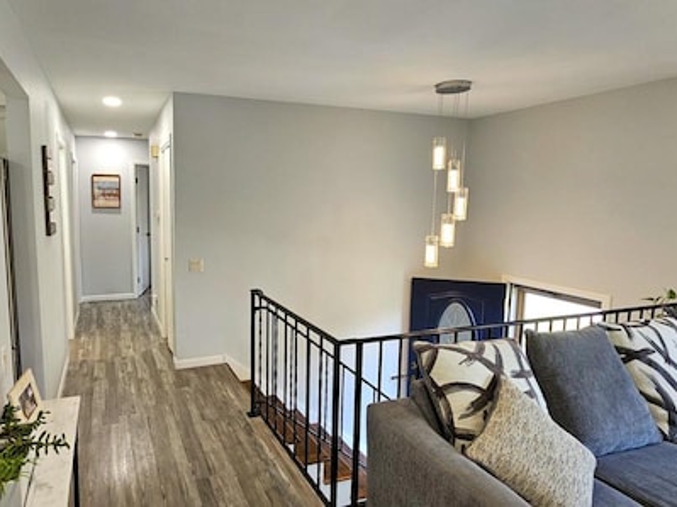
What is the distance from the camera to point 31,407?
1555mm

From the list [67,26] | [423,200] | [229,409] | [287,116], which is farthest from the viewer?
[423,200]

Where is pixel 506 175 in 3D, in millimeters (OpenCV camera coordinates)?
(1611, -773, 4775)

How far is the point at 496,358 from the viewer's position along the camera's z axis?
192cm

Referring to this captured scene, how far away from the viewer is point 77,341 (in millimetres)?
4414

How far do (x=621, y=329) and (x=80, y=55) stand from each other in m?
3.33

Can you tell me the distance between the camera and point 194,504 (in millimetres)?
2175

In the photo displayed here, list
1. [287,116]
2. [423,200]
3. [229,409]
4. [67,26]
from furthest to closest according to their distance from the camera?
[423,200] → [287,116] → [229,409] → [67,26]

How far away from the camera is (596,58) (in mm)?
3028

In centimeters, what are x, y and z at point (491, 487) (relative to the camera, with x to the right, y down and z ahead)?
(44, 70, 144)

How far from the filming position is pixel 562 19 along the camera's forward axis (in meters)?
2.36

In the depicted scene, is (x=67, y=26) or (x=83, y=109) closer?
(x=67, y=26)

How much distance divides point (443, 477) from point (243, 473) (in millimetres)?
1368

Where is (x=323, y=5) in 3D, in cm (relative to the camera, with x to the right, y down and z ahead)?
(-8, -112, 204)

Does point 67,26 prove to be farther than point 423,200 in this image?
No

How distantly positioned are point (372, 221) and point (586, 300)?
1951 millimetres

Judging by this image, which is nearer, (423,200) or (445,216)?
(445,216)

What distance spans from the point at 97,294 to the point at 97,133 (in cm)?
232

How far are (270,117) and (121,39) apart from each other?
69.3 inches

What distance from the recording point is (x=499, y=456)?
158cm

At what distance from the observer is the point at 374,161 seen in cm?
461

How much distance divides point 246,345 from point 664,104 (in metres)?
3.69

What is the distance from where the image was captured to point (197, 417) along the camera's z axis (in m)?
3.02
